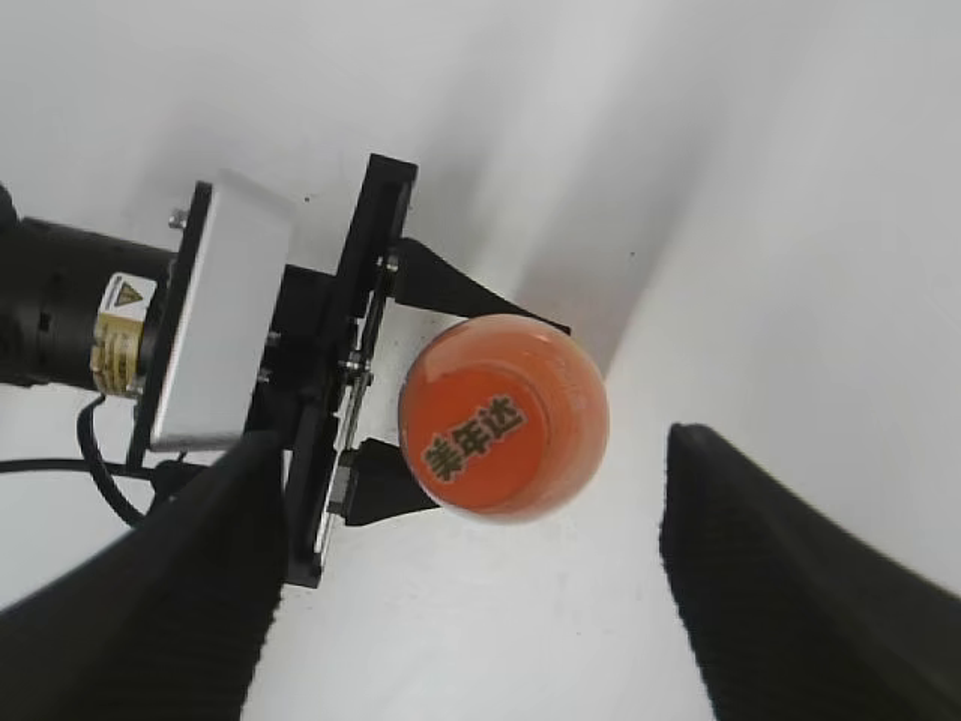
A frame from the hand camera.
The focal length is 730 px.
Which side of the fingers is the cap near x=502, y=418 on, and how far over (centimetres)?
Answer:
From here, 0.6cm to the right.
What's the z-distance of the cap near x=502, y=418 from the camera (centimetres)?
Answer:
Around 15.3cm.
